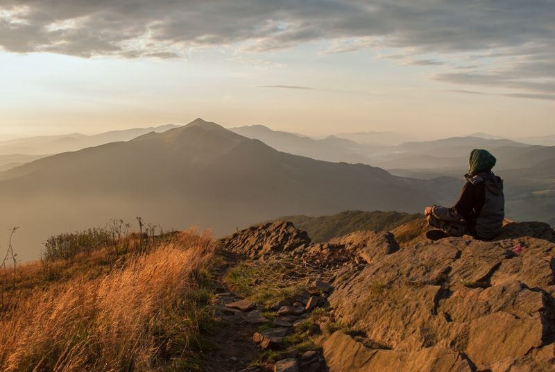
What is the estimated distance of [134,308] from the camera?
230 inches

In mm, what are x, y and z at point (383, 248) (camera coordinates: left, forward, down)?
(-2230, 8414, 1324)

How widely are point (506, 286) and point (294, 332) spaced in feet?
9.97

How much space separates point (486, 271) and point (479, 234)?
71.6 inches

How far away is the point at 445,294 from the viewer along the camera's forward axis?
5066 millimetres

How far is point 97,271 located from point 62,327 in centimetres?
681

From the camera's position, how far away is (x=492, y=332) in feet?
13.2

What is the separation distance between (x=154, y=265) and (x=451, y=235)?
5.45m

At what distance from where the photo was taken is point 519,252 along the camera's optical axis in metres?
5.39

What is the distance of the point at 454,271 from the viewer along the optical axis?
5.43 meters

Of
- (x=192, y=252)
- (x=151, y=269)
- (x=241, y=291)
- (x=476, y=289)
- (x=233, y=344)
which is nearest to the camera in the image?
(x=476, y=289)

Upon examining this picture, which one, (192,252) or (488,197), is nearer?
(488,197)

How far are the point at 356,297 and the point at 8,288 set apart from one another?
32.9ft

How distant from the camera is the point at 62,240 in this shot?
1642 centimetres

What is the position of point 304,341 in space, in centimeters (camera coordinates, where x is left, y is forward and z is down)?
(-38, 568, 221)

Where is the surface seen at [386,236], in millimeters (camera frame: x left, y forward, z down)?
(-2488, 9086, 1145)

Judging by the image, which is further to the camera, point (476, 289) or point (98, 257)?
point (98, 257)

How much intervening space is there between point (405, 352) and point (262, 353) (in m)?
2.05

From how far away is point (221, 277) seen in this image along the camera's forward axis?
1021 centimetres

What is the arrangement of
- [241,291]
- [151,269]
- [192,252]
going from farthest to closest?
1. [192,252]
2. [241,291]
3. [151,269]

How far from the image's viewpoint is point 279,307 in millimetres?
7203

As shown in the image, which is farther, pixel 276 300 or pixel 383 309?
pixel 276 300

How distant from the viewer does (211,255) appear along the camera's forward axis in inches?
478
